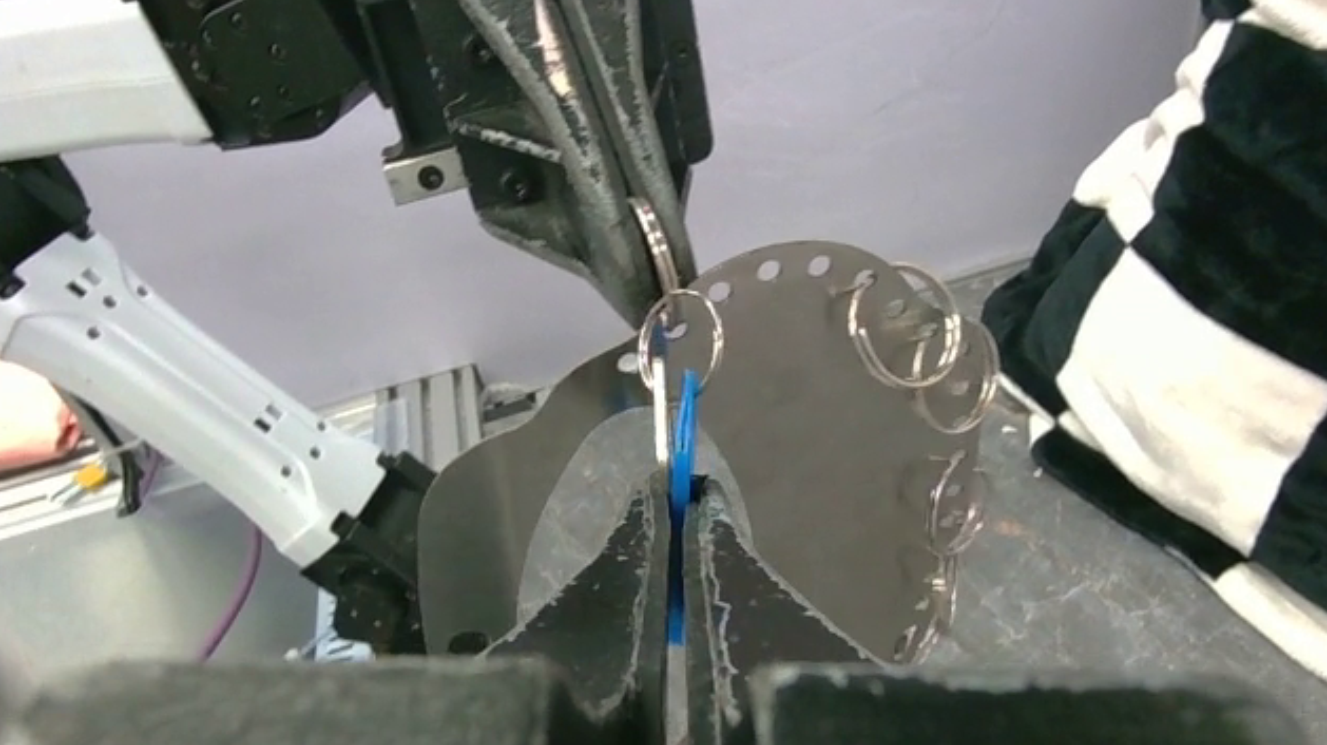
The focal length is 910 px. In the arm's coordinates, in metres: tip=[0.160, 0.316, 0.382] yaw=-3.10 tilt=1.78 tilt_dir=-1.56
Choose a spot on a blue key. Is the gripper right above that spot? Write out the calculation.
Blue key: at (678, 452)
Spot straight below the gripper: (679, 498)
Offset right in the image: about 0.002 m
Offset up in the image: about -0.005 m, after correcting for the viewing angle (in raw pixels, the point is above the landing spot)
Image right, in the arm's axes = (cos(yaw), sin(yaw)) = (cos(-3.10), sin(-3.10)) = (-0.999, -0.042)
Image up, in the arm's axes = (-sin(yaw), cos(yaw)) = (0.042, -0.999)
Move = offset right * image right + offset up * image up = 0.002 * (-0.999, -0.042) + (-0.005) * (0.042, -0.999) = (-0.002, 0.005) m
Goal = tip + move = (0.160, 0.316) + (-0.002, 0.005) = (0.158, 0.321) m
Distance to move = sqrt((-0.002)^2 + 0.005^2) = 0.005 m
Lined up (within 0.02 m)? 0.005 < 0.02, so yes
